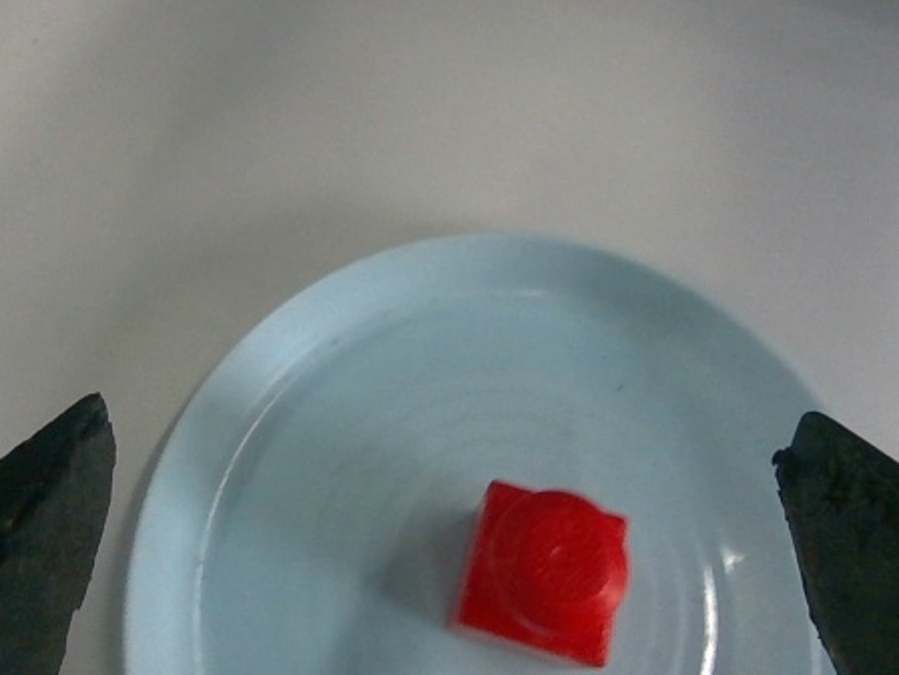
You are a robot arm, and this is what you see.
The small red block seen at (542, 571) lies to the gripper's right.
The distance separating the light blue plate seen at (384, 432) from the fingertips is 120 mm.
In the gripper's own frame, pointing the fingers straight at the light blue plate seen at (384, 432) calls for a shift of 8 mm left and 83 mm down.
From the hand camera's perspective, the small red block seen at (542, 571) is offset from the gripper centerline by 61 mm down.
